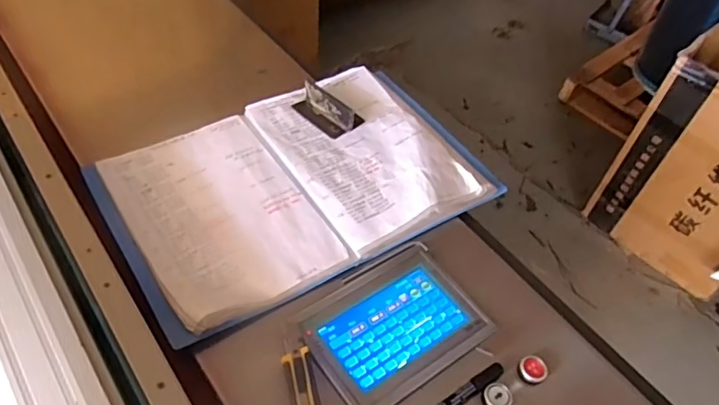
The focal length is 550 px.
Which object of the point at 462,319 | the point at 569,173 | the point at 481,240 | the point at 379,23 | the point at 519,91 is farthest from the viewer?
the point at 379,23

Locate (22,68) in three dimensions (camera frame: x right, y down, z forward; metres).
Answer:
(-0.517, -0.204, 0.836)

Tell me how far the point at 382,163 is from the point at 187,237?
0.274 m

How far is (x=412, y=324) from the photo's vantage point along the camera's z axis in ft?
2.010

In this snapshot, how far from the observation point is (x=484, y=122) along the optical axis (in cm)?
200.0

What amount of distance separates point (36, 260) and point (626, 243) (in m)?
1.591

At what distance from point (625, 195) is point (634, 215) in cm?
6.6

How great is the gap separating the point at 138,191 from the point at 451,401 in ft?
1.509

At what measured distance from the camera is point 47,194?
23.05 inches

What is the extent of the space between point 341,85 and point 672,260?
1.213 metres

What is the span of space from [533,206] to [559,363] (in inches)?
47.74

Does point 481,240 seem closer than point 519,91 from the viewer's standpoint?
Yes

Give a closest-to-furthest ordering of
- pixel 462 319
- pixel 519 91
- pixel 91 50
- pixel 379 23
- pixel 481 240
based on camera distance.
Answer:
pixel 462 319 → pixel 481 240 → pixel 91 50 → pixel 519 91 → pixel 379 23

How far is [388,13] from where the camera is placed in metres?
2.432

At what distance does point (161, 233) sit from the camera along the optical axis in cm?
65.7

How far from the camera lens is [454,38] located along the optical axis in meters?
2.222

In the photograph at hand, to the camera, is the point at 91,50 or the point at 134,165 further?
the point at 91,50

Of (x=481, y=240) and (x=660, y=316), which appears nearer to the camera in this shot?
(x=481, y=240)

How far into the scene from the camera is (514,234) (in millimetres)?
1676

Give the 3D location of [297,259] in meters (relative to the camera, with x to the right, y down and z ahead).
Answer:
(-0.074, 0.068, 0.642)

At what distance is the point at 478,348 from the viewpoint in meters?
0.604

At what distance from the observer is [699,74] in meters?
1.289

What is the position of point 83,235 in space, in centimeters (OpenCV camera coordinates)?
(-28.8, 3.4, 55.7)
